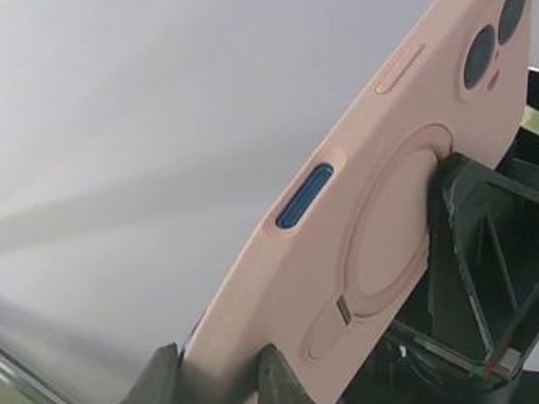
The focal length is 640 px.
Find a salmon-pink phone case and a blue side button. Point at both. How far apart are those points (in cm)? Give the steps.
Salmon-pink phone case: pixel (316, 285), depth ≈ 15.0 cm
Blue side button: pixel (319, 175), depth ≈ 14.1 cm
Gap in the image plane ≈ 2.5 cm
Depth gap = 15.0 - 14.1 = 0.9 cm
Straight-line distance = √(gap in the image plane² + depth gap²) = √(2.5² + 0.9²) = 2.7 cm
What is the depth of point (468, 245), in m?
0.19
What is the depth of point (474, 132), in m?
0.18
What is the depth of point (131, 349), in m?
0.82
